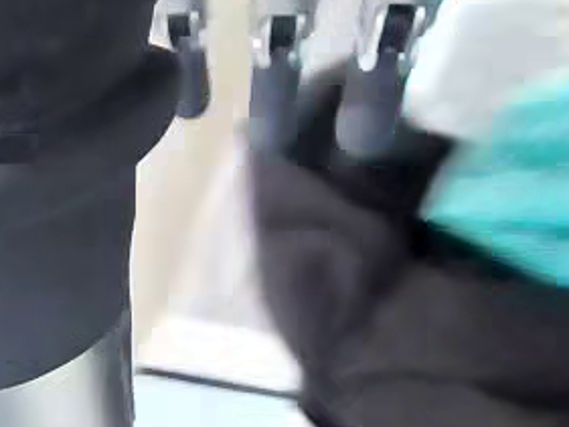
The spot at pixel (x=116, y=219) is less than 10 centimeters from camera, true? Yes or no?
yes
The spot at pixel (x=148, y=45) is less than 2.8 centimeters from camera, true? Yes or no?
no
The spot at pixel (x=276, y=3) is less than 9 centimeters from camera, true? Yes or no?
no
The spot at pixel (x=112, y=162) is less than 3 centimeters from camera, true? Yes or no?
no
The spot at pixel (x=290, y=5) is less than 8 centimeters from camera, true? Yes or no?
no
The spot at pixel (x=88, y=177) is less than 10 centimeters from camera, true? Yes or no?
yes
